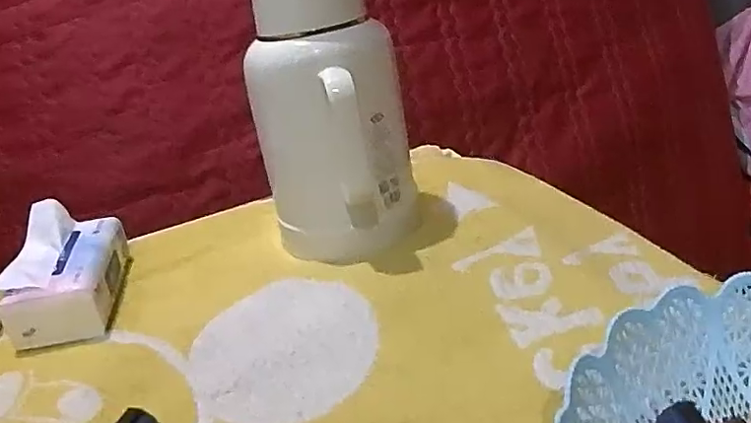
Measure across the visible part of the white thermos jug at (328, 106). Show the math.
Physical size ≈ 12.0 cm
Opposite edges: (253, 121), (400, 92)
Size in the image = sqrt((400 - 253)^2 + (121 - 92)^2) = 150 px
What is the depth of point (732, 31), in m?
1.31
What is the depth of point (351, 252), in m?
0.49
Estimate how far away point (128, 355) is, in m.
0.41
